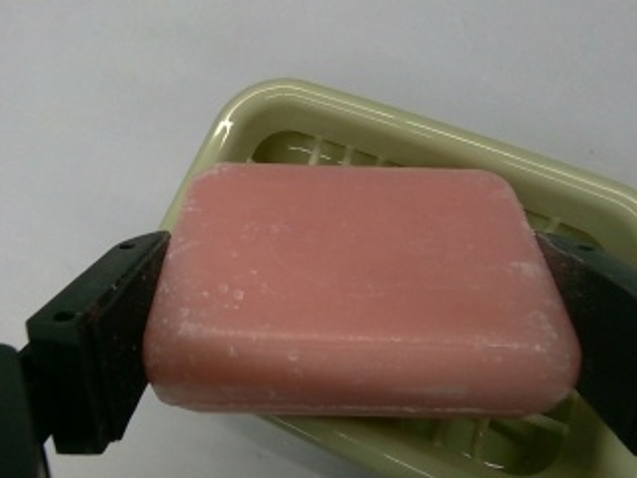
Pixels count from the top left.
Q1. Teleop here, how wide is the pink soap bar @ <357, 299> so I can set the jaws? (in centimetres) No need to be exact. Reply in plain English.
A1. 5 cm or so.

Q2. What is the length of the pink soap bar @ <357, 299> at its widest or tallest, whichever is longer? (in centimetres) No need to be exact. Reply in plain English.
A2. Around 7 cm, longest side.

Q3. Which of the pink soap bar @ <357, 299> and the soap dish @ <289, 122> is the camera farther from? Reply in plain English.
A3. The soap dish is deeper.

